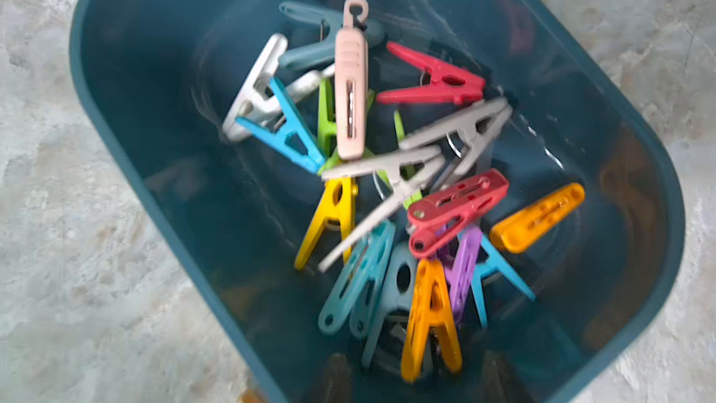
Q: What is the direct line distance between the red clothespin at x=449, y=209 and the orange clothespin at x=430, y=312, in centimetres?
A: 4.6 centimetres
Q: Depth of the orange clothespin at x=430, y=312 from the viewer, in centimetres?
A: 17.9 centimetres
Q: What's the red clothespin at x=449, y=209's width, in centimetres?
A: 2.0 centimetres
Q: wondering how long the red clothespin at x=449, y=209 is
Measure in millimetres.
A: 53 millimetres
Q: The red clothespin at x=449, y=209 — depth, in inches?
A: 7.0 inches
